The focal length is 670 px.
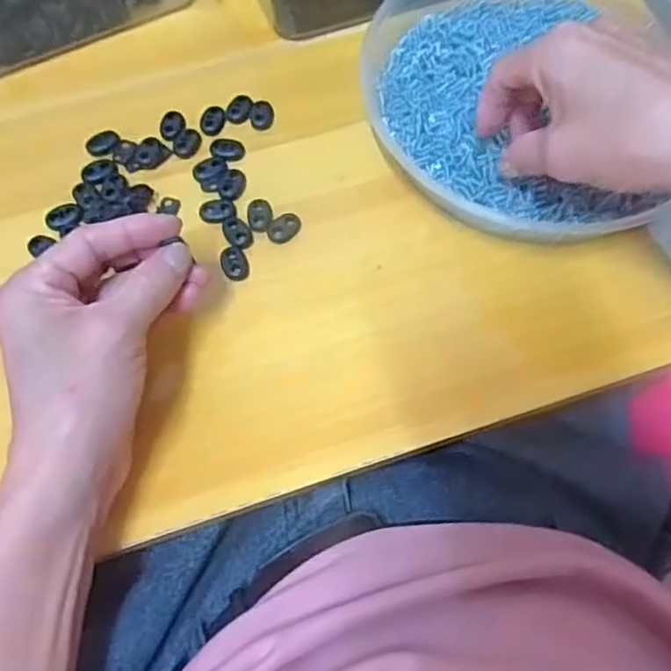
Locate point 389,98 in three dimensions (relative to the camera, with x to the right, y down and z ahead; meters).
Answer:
(0.034, -0.150, 0.425)

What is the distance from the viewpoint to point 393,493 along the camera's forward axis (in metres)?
0.357

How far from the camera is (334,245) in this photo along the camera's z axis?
40.9 centimetres

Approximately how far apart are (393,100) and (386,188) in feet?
0.183

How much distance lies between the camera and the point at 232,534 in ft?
1.172

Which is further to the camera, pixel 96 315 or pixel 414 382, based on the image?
pixel 414 382

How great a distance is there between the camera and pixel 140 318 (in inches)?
12.26

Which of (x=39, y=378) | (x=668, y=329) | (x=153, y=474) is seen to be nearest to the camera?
(x=39, y=378)

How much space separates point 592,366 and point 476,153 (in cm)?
14.5

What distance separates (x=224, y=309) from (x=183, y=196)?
85 mm

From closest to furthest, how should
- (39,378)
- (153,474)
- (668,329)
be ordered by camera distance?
(39,378) → (153,474) → (668,329)

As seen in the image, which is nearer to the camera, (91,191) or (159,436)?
(159,436)

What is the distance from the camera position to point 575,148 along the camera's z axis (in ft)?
1.030

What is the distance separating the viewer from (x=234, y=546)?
0.353 m

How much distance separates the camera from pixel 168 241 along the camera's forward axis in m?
0.337

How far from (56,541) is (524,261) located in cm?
29.3

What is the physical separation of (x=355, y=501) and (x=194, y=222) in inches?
7.59

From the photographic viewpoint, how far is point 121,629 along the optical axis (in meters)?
0.331

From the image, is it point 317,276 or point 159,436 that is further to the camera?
point 317,276

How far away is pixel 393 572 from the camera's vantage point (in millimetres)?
301

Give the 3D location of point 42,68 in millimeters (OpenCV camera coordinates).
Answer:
(-201, -183, 461)

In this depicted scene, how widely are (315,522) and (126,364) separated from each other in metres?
0.124

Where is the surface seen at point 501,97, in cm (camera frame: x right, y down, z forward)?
(9.0, -12.9, 36.4)
